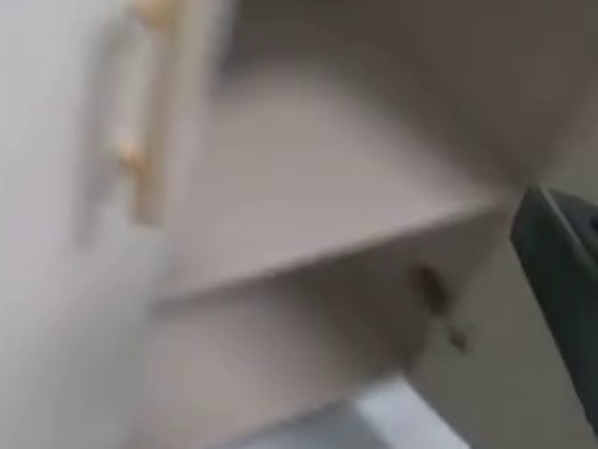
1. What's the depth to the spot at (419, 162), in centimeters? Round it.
80 cm
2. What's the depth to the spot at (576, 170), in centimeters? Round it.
74 cm
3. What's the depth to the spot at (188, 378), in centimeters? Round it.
90 cm
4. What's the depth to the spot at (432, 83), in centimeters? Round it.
85 cm
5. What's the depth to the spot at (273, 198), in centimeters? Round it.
72 cm
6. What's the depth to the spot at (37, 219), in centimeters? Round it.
44 cm
